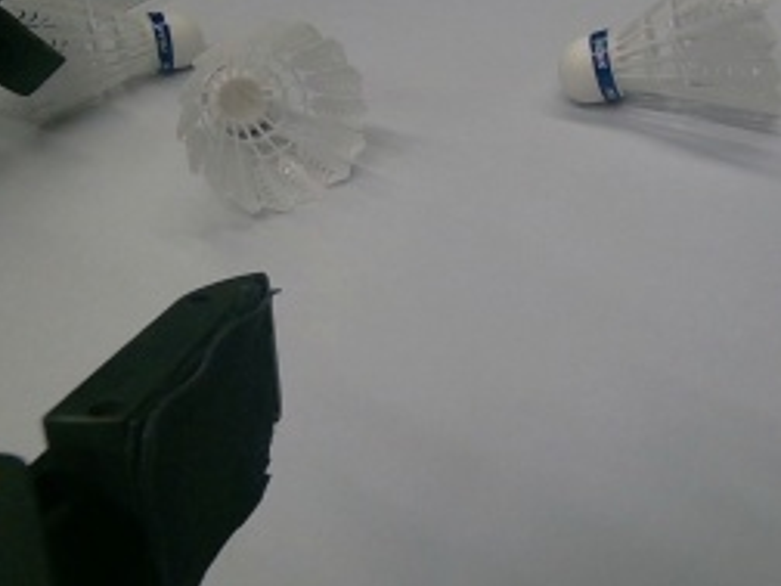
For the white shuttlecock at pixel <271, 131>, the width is 6.2 centimetres.
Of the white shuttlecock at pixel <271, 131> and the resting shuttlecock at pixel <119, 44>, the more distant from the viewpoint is the resting shuttlecock.
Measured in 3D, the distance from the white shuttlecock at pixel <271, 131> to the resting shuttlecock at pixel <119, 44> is 13.1 centimetres.
